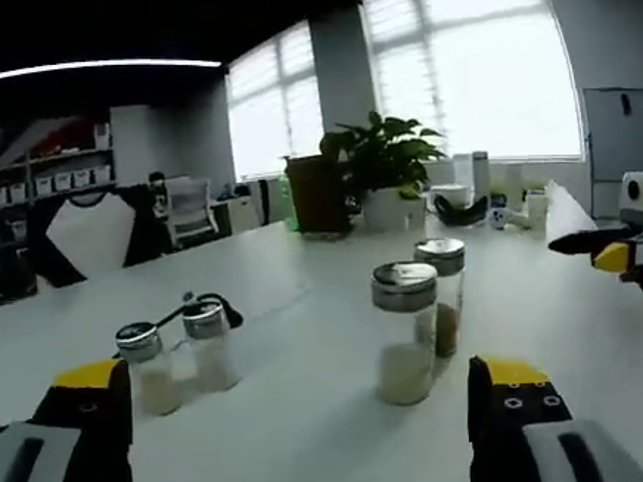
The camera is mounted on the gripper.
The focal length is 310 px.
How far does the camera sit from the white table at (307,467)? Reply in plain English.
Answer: Seen from the camera, the white table at (307,467) lies at a depth of 19.1 cm.
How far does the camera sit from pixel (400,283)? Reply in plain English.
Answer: Seen from the camera, pixel (400,283) lies at a depth of 22.3 cm.
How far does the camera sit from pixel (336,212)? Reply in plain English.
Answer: Seen from the camera, pixel (336,212) lies at a depth of 99.6 cm.
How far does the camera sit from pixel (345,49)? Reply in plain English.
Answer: Seen from the camera, pixel (345,49) lies at a depth of 260.7 cm.
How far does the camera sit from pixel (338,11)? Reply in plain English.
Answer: Seen from the camera, pixel (338,11) lies at a depth of 249.8 cm.
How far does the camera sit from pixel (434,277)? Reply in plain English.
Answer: Seen from the camera, pixel (434,277) lies at a depth of 22.8 cm.
